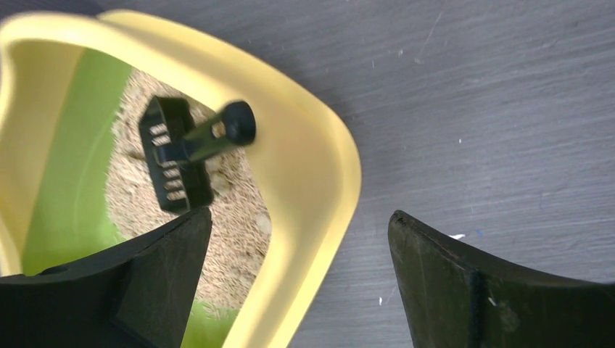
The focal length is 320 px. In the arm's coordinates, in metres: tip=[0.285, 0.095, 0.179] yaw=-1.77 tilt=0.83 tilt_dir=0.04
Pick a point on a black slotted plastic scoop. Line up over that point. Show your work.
Black slotted plastic scoop: at (180, 144)
Going straight down, the gripper lands at: (317, 202)
Gap right in the picture ≈ -0.086 m
Gap up in the picture ≈ 0.036 m
Picture right, in the arm's axes = (cos(yaw), sin(yaw)) = (cos(-1.77), sin(-1.77)) = (-0.198, -0.980)
Picture up, in the arm's axes = (-sin(yaw), cos(yaw)) = (0.980, -0.198)
Move = gap right × picture right + gap up × picture up = -0.086 × (-0.198, -0.980) + 0.036 × (0.980, -0.198) = (0.052, 0.077) m
Goal = tip + move = (0.285, 0.095) + (0.052, 0.077) = (0.337, 0.172) m
Distance to move = √(0.052² + 0.077²) = 0.093 m
Already lined up (within 0.02 m)? 0.093 ≥ 0.02, so no
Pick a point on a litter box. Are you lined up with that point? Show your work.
Litter box: at (71, 54)
Going straight down, the gripper lands at: (317, 202)
Gap right in the picture ≈ -0.204 m
Gap up in the picture ≈ 0.111 m
Picture right, in the arm's axes = (cos(yaw), sin(yaw)) = (cos(-1.77), sin(-1.77)) = (-0.198, -0.980)
Picture up, in the arm's axes = (-sin(yaw), cos(yaw)) = (0.980, -0.198)
Move = gap right × picture right + gap up × picture up = -0.204 × (-0.198, -0.980) + 0.111 × (0.980, -0.198) = (0.149, 0.178) m
Goal = tip + move = (0.285, 0.095) + (0.149, 0.178) = (0.434, 0.273) m
Distance to move = √(0.149² + 0.178²) = 0.232 m
Lined up (within 0.02 m)? 0.232 ≥ 0.02, so no
